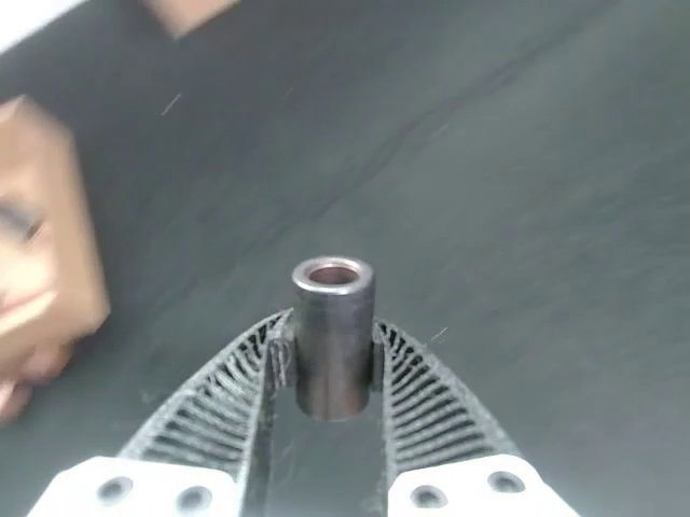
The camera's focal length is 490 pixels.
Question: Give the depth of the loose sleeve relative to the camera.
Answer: 11.7 centimetres

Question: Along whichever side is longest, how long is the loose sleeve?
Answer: 4.3 centimetres

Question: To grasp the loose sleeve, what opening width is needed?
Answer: 1.9 centimetres

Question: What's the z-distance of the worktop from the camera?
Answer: 28.8 centimetres

